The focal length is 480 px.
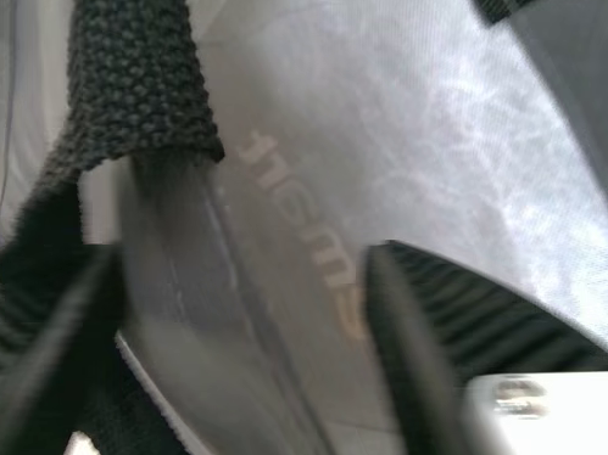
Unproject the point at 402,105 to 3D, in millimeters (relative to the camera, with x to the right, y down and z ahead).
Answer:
(44, -55, 219)

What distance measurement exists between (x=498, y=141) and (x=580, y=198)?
0.038 meters

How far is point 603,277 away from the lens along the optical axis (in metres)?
0.200

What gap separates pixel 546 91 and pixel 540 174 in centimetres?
3.4

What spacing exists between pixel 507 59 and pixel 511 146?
3.5 centimetres

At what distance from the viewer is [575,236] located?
0.199m

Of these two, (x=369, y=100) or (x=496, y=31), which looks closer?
(x=496, y=31)

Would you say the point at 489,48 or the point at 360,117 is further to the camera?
the point at 360,117

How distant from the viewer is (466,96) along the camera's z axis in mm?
198

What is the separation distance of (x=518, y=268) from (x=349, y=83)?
11.6 cm

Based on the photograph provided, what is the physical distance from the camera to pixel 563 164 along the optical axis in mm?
187

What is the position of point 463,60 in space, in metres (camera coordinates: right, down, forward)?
(0.063, -0.066, 0.191)

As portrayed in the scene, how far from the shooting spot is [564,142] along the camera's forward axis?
182mm

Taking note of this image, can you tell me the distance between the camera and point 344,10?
0.213 metres

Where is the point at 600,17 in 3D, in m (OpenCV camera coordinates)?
(0.093, -0.066, 0.154)

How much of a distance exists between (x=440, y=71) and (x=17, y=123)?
7.88 inches

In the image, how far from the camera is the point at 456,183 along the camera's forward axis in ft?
0.726

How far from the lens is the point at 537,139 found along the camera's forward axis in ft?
0.617

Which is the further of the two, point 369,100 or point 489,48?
point 369,100

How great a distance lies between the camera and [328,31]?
0.729ft

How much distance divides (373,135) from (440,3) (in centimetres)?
6.7
